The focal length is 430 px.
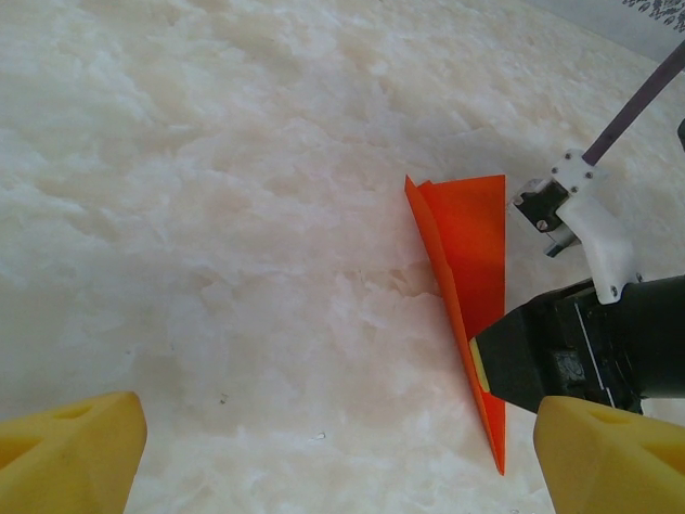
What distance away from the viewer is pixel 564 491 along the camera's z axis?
0.085 metres

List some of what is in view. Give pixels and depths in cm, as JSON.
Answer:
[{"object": "paper plane", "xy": [468, 235], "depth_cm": 31.1}]

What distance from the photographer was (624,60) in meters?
0.630

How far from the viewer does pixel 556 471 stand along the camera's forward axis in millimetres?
87

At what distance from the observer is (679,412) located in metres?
0.364

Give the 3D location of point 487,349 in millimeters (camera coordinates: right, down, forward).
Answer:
(85, 54, 249)

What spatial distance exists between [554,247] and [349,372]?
0.136 m

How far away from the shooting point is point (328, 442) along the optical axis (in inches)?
9.27

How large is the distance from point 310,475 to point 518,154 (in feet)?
1.147

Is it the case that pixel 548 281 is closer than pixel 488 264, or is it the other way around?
pixel 488 264

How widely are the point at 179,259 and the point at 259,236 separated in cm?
5.1

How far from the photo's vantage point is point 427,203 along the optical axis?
317 mm

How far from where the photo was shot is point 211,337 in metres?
0.233

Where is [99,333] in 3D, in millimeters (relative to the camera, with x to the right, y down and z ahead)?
(-122, 38, 211)

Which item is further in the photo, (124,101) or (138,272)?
(124,101)

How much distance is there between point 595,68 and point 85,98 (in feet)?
2.011

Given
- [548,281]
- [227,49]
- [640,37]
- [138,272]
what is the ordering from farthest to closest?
[640,37], [548,281], [227,49], [138,272]

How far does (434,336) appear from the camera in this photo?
0.962 ft
